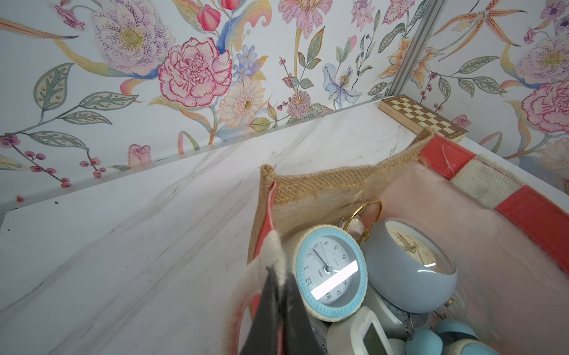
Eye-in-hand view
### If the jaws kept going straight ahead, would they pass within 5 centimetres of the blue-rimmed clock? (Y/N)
N

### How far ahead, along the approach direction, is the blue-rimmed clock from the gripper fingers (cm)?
7.0 centimetres

